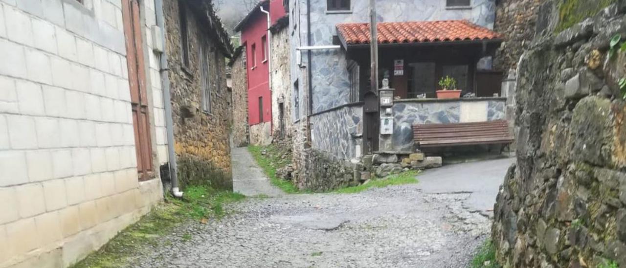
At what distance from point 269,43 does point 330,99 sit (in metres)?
8.58

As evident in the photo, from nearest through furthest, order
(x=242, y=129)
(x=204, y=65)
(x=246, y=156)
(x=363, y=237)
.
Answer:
(x=363, y=237), (x=204, y=65), (x=246, y=156), (x=242, y=129)

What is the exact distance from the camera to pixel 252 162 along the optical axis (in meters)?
17.5

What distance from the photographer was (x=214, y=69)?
995 cm

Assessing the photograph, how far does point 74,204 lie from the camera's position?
289cm

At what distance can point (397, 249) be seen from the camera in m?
3.54

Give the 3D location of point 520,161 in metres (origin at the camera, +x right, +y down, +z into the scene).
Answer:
(1.47, 0.20, 2.54)

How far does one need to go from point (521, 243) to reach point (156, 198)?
4079 mm

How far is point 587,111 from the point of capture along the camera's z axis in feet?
5.44

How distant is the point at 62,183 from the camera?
2746mm

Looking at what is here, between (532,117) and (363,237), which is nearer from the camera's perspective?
(532,117)

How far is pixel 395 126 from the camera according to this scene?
8.21 m

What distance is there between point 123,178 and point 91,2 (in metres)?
1.76

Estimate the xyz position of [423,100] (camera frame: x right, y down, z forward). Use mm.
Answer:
(2547, -785, 8289)

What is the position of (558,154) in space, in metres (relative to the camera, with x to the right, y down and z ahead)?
(1.34, 0.11, 1.96)

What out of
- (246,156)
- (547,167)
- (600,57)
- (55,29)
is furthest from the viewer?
(246,156)

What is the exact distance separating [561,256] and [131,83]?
4283mm

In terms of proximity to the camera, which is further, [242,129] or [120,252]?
[242,129]

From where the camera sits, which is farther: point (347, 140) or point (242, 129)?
point (242, 129)

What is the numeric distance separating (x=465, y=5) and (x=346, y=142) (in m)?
6.84

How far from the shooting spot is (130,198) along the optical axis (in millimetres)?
3906

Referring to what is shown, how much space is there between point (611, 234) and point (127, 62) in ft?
14.5

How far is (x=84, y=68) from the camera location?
319 cm
